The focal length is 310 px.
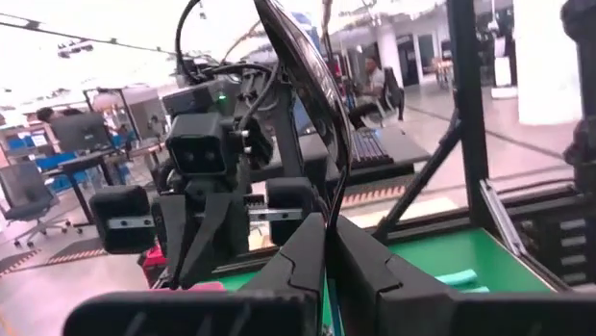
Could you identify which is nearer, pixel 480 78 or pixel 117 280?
pixel 480 78

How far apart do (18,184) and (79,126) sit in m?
1.120

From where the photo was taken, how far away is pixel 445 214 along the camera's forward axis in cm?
70.8

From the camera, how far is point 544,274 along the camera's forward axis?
1.599 feet

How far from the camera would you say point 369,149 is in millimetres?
1144

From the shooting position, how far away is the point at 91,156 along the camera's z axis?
3.984 m

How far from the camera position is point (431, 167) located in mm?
648

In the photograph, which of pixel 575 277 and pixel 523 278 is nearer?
pixel 523 278

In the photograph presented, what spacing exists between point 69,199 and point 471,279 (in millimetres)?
5303

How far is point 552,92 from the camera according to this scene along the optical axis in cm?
331.5

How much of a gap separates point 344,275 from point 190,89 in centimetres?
27.9

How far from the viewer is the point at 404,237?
669 millimetres

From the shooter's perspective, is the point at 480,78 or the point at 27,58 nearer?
the point at 480,78

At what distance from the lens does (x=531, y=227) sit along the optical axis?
64.5 centimetres

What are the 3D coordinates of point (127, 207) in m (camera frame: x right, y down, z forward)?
(-0.147, 0.034, 0.267)

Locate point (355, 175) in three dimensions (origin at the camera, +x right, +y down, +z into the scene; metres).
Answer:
(0.190, 0.026, 1.034)

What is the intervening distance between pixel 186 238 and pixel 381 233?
1.705ft

